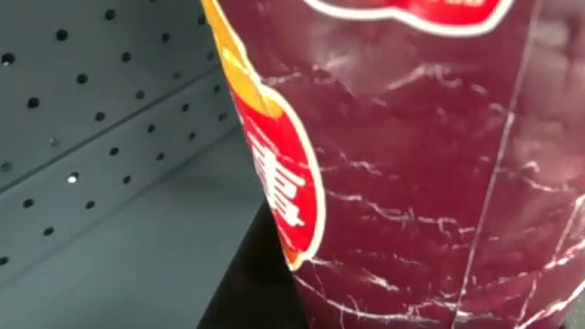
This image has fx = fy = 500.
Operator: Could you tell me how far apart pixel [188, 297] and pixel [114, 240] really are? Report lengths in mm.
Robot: about 60 mm
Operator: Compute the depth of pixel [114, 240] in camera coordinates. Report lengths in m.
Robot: about 0.308 m
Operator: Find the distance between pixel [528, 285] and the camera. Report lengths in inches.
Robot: about 2.2 in
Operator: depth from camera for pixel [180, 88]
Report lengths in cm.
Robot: about 31.1 cm
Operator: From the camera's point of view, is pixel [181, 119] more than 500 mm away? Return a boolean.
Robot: false
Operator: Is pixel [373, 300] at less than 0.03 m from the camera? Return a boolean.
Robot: false
